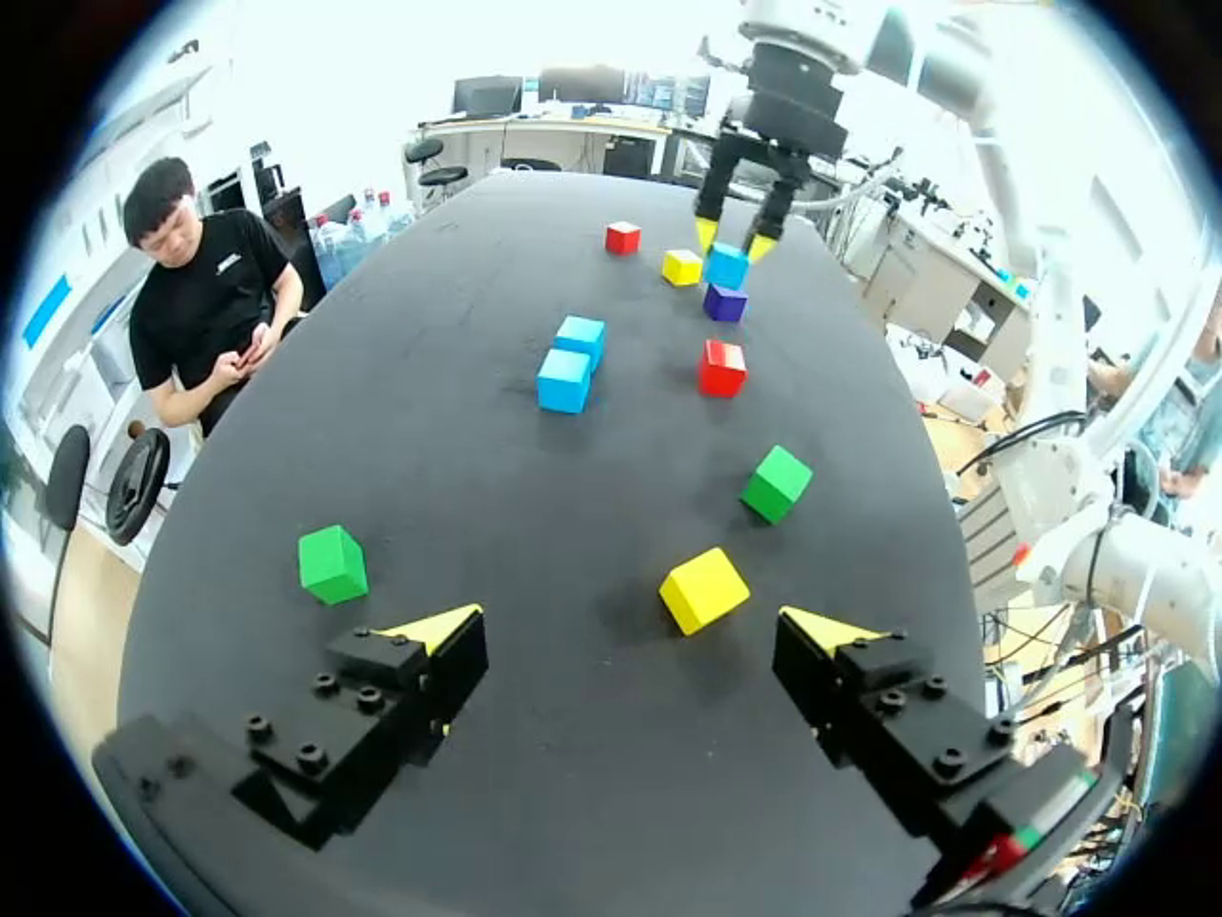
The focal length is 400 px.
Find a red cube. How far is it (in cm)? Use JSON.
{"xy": [722, 367], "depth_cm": 28.3}
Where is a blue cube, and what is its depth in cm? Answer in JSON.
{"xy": [562, 381], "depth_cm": 25.4}
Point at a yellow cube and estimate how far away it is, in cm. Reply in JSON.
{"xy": [701, 591], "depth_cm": 18.2}
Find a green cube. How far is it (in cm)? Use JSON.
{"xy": [329, 553], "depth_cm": 16.3}
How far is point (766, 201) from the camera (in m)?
0.25
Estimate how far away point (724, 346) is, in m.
0.30
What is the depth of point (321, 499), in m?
0.21
